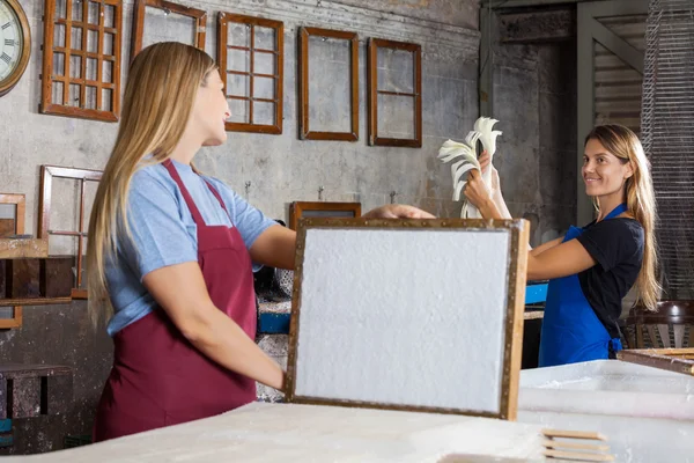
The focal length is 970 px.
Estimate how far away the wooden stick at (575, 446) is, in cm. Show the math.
Edges: (543, 444), (607, 447)
True size ≈ 11.3 cm
Size in the image = √((607 − 543)² + (447 − 444)²) = 64 px
Depth = focal length × true size / size in the image = 970 × 11.3 / 64 = 171.3 cm
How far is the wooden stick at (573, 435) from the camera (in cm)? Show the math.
Edges: (542, 433), (603, 436)
True size ≈ 11.1 cm
Size in the image = √((603 − 542)² + (436 − 433)²) = 61 px
Depth = focal length × true size / size in the image = 970 × 11.1 / 61 = 176.5 cm
